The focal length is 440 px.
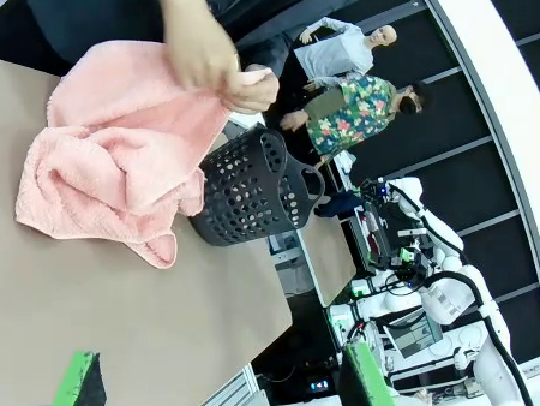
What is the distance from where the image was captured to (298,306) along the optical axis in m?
2.161

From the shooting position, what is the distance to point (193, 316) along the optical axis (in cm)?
76.5

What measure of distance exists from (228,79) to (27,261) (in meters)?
0.366

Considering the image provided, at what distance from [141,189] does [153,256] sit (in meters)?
0.167

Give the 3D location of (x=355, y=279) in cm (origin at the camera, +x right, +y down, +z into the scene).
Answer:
(62.4, 53.9, 306.7)

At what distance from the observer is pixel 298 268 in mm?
2203

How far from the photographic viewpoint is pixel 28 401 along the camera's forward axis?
38.5 cm

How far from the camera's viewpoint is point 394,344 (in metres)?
2.973

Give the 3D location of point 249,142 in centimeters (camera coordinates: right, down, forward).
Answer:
(-3.9, -11.7, 83.0)

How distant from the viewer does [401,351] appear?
3045 millimetres

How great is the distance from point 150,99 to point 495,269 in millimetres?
4882

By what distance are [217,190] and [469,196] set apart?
4452 millimetres

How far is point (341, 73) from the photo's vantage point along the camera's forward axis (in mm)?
3264

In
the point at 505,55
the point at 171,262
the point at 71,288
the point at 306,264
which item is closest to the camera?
the point at 71,288

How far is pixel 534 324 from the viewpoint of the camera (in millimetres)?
4340

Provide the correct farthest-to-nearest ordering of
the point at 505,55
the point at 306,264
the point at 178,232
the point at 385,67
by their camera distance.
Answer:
the point at 385,67 > the point at 505,55 > the point at 306,264 > the point at 178,232

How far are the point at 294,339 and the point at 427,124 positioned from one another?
11.332ft

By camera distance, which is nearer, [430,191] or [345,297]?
[345,297]

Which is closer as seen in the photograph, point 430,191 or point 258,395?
point 258,395

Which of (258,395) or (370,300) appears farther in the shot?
(370,300)

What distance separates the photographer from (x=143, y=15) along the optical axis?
2.055 feet

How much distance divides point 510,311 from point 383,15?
12.279 ft

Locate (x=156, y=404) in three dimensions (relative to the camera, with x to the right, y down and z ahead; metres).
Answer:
(-0.163, 0.296, 0.577)
